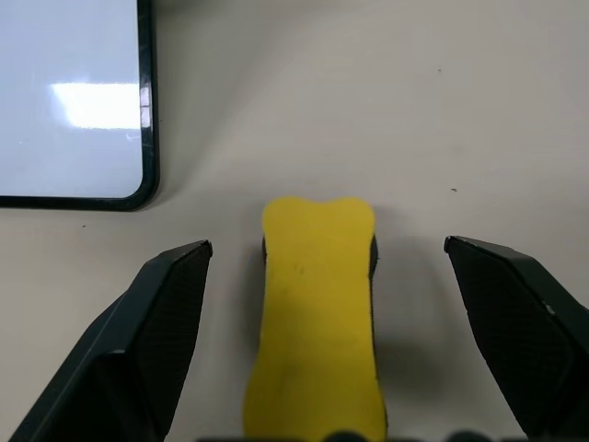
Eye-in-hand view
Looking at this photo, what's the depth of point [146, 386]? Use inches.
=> 2.5 in or so.
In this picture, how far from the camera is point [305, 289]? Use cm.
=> About 9.6 cm.
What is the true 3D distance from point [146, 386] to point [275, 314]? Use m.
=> Looks like 0.038 m.
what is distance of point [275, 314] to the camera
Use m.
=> 0.093 m or so.
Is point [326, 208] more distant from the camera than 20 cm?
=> no
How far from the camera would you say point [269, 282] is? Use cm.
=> Depth: 9.8 cm.
